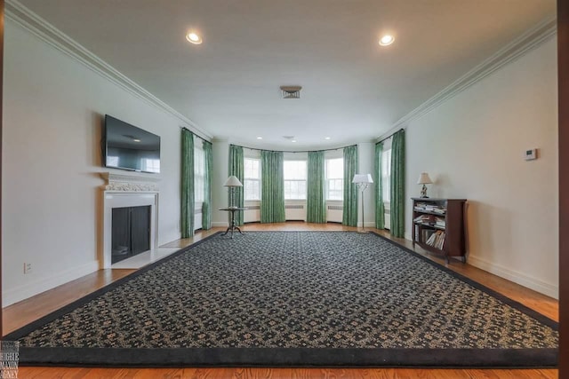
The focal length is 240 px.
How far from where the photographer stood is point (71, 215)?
2.74m

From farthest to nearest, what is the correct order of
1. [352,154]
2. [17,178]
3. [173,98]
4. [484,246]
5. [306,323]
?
[352,154], [173,98], [484,246], [17,178], [306,323]

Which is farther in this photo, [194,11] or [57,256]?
[57,256]

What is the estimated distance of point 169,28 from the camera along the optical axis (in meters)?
2.34

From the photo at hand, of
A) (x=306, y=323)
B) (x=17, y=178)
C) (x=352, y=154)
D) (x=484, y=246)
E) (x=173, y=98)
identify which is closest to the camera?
(x=306, y=323)

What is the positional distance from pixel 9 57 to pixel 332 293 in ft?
12.1

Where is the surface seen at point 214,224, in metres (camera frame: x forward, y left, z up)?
(6.93, 1.98, -0.99)

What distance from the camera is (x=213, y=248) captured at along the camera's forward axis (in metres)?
4.16

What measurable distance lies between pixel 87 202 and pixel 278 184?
5509mm

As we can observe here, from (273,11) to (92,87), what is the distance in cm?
245

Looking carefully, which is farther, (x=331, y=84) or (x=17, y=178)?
(x=331, y=84)

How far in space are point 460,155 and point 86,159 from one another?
496 centimetres

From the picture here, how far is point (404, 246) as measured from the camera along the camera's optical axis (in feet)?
14.1

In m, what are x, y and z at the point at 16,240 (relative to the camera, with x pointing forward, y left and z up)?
(2.23, 2.46, -0.47)

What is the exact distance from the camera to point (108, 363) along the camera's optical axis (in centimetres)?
148

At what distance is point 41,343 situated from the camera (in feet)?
5.38

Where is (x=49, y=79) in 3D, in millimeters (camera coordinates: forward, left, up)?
(2521, 2433, 1140)

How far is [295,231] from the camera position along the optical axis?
6070mm

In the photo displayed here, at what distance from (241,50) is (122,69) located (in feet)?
5.47

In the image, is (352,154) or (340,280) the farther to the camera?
(352,154)

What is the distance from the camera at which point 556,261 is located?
2305 mm

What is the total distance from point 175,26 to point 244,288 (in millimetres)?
2643

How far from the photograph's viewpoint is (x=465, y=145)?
135 inches
